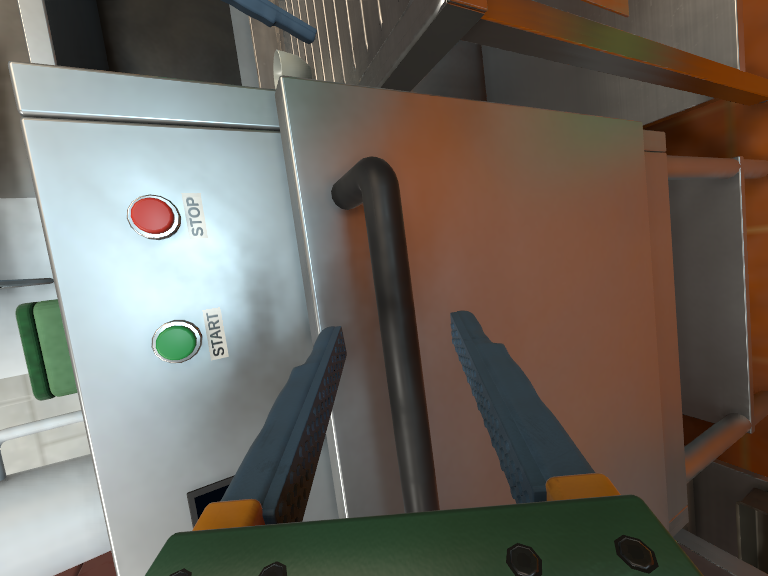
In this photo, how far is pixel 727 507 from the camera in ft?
2.295

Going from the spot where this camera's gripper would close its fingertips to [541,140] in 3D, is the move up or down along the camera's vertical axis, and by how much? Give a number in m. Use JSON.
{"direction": "up", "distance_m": 0.170}

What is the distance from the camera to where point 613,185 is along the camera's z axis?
375 mm

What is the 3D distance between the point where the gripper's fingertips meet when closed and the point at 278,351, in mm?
115

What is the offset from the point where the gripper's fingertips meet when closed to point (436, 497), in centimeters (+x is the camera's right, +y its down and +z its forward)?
(2.5, 10.2, 2.7)

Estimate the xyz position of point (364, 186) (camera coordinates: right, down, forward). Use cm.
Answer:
(-1.1, -5.6, 17.7)

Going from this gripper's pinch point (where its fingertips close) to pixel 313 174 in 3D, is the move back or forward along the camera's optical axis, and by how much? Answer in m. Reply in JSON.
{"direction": "forward", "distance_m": 0.056}

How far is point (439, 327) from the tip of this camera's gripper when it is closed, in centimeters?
11.2

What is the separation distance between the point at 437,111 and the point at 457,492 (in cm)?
32.5

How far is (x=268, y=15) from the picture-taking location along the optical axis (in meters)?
0.286

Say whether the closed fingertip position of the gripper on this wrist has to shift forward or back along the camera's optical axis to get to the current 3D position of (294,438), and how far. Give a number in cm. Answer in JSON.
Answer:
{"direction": "back", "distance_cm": 7.5}

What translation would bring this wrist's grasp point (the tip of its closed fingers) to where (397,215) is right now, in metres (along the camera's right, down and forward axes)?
(0.001, -0.063, 0.011)

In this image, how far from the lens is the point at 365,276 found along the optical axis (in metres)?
0.240

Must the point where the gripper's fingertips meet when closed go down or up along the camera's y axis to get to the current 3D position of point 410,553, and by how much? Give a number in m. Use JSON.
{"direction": "down", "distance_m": 0.017}

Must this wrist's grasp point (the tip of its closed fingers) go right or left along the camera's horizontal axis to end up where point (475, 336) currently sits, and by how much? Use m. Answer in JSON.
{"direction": "right", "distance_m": 0.031}

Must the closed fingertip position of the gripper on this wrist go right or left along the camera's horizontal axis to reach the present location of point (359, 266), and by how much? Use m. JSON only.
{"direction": "left", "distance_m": 0.025}

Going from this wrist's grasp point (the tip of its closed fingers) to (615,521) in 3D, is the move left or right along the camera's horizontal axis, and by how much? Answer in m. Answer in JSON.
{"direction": "right", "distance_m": 0.028}

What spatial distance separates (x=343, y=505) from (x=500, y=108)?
1.173ft

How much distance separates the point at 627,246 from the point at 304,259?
38.7 centimetres

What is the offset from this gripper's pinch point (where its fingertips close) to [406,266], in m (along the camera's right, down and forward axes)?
(0.006, -0.036, 0.015)
